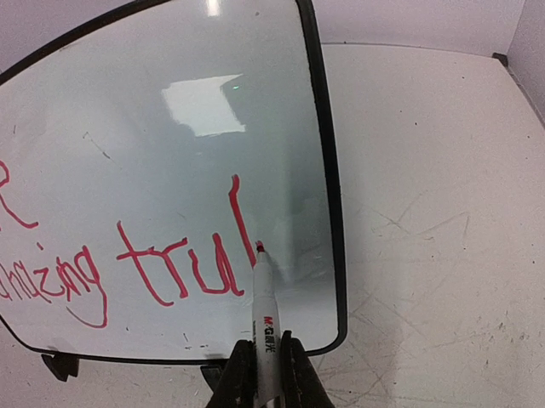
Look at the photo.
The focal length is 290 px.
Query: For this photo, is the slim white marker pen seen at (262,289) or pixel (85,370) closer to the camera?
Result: slim white marker pen seen at (262,289)
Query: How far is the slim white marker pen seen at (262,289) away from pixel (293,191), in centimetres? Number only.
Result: 4.3
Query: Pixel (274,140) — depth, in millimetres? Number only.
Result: 115
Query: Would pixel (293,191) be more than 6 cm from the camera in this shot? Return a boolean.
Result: True
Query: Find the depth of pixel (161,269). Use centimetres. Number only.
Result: 14.6
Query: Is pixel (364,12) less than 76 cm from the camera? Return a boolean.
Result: True
